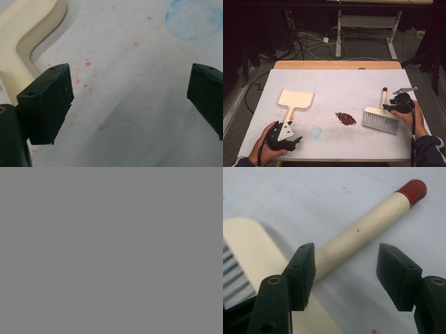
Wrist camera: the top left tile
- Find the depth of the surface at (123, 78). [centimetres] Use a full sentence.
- The surface at (123, 78) is at a depth of 12.9cm.
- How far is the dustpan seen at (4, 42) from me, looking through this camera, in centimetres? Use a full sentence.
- The dustpan seen at (4, 42) sits 19.4cm from the camera.
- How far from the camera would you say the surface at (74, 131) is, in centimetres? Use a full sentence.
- In camera coordinates, the surface at (74, 131) has a depth of 12.5cm.
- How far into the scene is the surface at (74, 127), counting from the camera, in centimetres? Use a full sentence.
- The z-distance from the camera to the surface at (74, 127) is 12.7cm.
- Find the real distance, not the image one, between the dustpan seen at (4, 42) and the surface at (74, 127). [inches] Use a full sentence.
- The Euclidean distance from the dustpan seen at (4, 42) to the surface at (74, 127) measures 5.6in.
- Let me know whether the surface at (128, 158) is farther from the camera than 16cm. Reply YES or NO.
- NO
